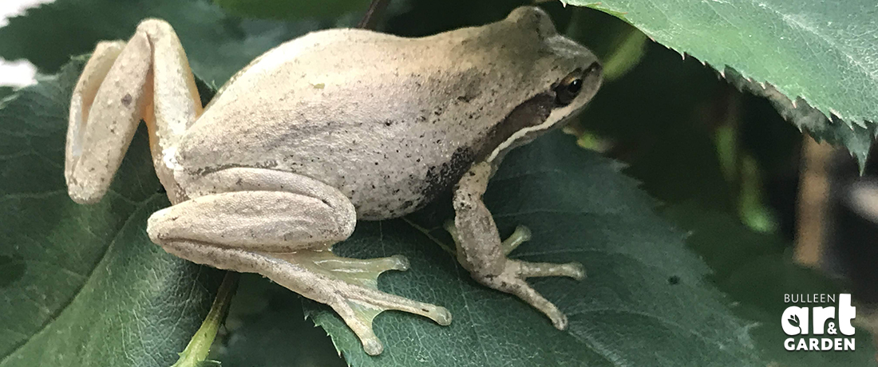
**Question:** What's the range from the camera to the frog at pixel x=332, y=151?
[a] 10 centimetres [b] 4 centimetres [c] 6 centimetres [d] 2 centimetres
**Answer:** [c] 6 centimetres

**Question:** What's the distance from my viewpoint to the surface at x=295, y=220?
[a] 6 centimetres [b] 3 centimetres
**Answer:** [a] 6 centimetres

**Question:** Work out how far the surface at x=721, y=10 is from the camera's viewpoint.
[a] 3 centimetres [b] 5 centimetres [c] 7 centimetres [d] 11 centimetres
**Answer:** [b] 5 centimetres

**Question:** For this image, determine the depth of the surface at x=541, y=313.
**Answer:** 6 centimetres

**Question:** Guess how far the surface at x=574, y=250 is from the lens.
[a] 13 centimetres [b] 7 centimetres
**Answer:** [b] 7 centimetres

